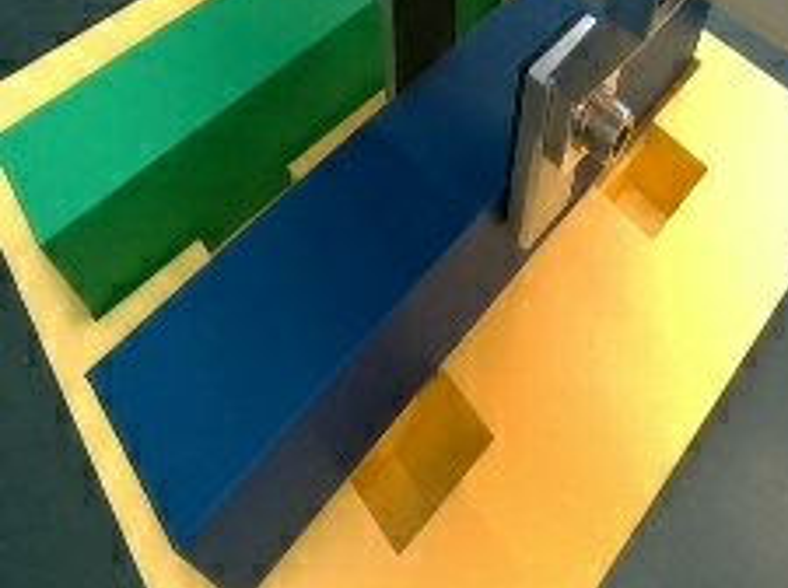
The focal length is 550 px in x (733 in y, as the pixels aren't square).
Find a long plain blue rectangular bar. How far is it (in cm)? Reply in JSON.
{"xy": [246, 400], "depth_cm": 10.2}
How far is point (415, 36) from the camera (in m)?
0.146
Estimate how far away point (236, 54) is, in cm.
16.4
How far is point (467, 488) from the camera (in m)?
0.136
